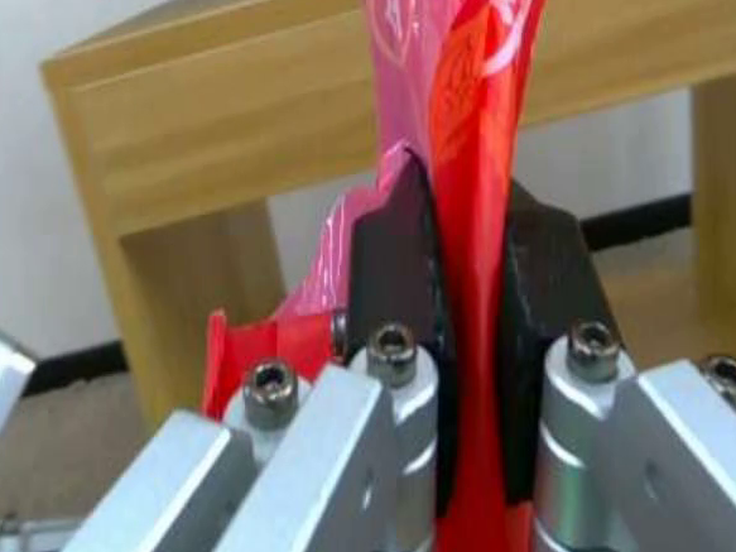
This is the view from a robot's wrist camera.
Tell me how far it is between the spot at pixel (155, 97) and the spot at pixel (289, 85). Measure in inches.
About 2.9 inches
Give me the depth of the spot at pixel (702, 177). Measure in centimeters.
About 74.8 centimeters
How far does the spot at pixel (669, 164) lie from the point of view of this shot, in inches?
About 39.6 inches
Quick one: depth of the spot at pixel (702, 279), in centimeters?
About 70.3 centimeters
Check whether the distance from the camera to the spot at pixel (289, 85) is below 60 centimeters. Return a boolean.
True
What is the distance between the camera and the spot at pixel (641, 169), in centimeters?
About 100.9 centimeters
